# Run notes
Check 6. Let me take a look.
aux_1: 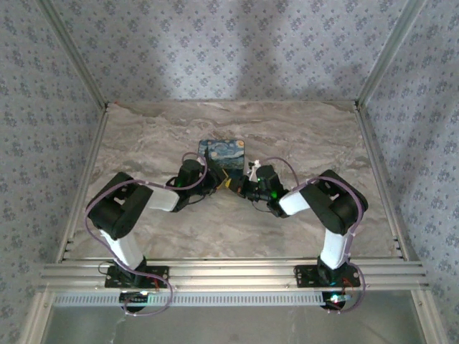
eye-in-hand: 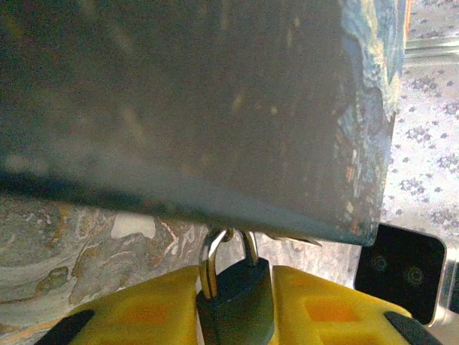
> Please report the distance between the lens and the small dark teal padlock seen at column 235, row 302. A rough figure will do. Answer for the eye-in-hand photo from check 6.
~80 mm
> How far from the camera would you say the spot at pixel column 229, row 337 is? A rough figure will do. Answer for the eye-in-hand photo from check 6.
~80 mm
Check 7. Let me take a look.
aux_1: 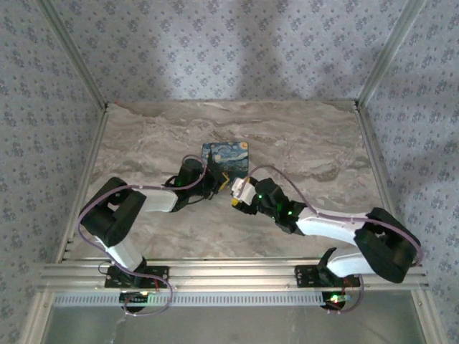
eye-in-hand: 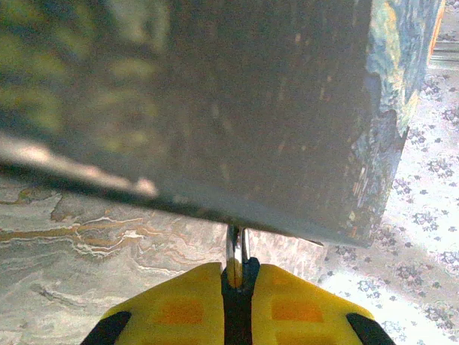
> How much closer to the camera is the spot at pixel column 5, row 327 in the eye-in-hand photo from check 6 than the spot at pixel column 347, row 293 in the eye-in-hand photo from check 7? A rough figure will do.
565 mm
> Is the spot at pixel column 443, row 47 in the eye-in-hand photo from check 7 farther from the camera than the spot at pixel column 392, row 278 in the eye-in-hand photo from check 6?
yes
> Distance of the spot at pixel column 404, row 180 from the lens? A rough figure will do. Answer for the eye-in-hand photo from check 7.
~638 mm
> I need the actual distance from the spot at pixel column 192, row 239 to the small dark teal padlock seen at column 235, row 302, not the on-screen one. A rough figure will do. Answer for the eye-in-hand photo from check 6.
~69 mm
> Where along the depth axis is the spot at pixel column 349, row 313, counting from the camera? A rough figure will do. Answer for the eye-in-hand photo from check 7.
~62 mm
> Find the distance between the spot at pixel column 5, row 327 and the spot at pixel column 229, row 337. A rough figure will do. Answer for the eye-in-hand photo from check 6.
~60 mm
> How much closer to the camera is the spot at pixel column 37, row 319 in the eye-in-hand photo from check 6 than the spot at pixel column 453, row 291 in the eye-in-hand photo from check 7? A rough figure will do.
478 mm
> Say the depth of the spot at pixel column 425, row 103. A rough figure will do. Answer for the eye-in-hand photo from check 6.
~643 mm
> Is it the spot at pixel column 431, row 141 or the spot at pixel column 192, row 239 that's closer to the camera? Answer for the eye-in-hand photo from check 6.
the spot at pixel column 192, row 239
